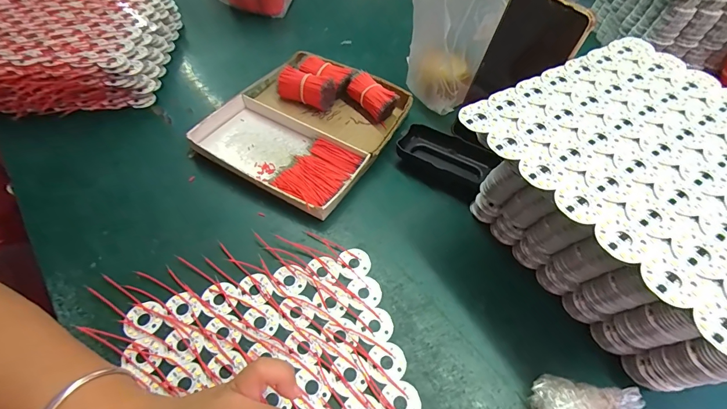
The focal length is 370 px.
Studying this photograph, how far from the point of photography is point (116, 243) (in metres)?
0.343

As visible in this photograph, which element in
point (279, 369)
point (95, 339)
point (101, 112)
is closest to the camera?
point (279, 369)

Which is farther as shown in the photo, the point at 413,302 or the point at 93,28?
the point at 93,28

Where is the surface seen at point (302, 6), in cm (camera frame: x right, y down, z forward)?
(-10.3, -33.3, 61.4)

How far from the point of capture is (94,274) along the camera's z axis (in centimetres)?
32.1

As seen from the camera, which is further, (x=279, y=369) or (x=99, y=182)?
(x=99, y=182)

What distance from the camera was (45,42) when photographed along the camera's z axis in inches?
16.78

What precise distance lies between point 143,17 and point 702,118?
61.0cm

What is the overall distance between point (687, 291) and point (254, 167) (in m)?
0.368

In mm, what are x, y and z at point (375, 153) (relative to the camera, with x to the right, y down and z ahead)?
(13, -56, 399)

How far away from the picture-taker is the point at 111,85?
0.425 meters

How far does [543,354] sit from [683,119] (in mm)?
214

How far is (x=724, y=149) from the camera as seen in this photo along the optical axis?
0.263 metres

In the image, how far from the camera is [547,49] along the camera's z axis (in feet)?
1.066

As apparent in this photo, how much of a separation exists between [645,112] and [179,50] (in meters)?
0.554

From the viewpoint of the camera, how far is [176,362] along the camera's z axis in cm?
28.6

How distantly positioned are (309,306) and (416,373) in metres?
0.104

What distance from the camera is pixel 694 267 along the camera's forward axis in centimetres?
20.7

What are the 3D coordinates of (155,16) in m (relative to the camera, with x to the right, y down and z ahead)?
(-0.278, -0.252, 0.490)

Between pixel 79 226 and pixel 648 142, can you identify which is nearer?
pixel 648 142

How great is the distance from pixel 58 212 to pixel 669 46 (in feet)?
2.418

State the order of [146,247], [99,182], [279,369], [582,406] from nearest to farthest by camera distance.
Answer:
[279,369] → [582,406] → [146,247] → [99,182]

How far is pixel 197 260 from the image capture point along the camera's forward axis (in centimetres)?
33.3
